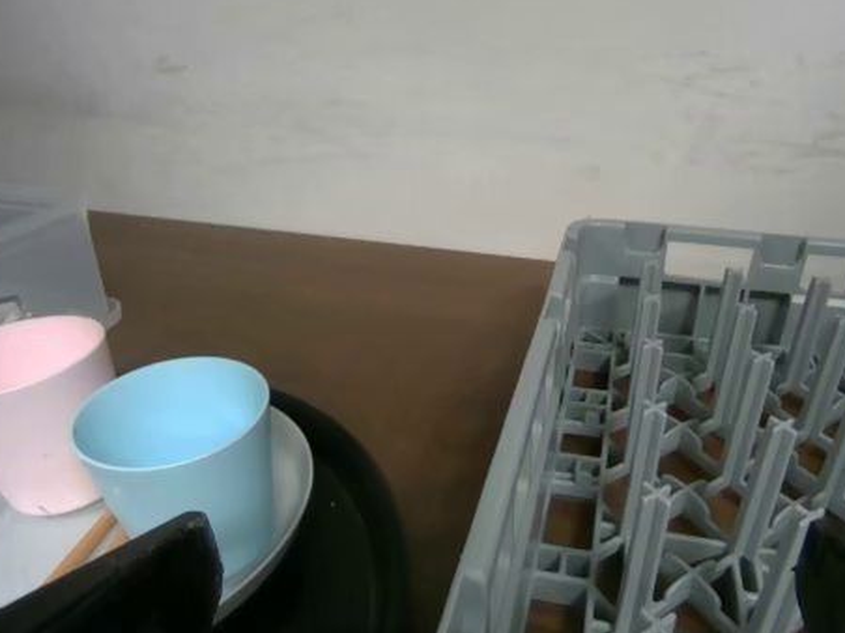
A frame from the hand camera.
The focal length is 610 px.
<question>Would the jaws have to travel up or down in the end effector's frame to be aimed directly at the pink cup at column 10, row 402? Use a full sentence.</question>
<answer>In the end effector's frame, the vertical direction toward the pink cup at column 10, row 402 is down.</answer>
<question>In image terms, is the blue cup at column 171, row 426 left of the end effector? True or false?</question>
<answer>True</answer>
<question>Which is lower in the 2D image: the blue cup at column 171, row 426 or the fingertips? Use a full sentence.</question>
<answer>In the 2D image, the fingertips appear lower than the blue cup at column 171, row 426.</answer>
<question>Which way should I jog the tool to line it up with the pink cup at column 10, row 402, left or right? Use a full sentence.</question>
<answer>The lateral correction needed for the pink cup at column 10, row 402 is to the left.</answer>
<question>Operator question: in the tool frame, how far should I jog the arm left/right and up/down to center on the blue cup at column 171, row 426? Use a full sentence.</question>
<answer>The alignment correction needed for the blue cup at column 171, row 426 in the end effector's frame is 0.161 m left and 0.093 m down.</answer>
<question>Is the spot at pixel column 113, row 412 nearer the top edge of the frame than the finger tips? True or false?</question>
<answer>True.</answer>
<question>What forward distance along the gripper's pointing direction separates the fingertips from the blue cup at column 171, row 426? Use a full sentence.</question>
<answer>The axial distance from the jaws to the blue cup at column 171, row 426 is 0.170 m.</answer>
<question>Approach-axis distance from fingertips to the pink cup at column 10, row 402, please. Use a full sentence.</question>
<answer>The fingertips would draw level with the pink cup at column 10, row 402 after a forward move of 0.153 m.</answer>
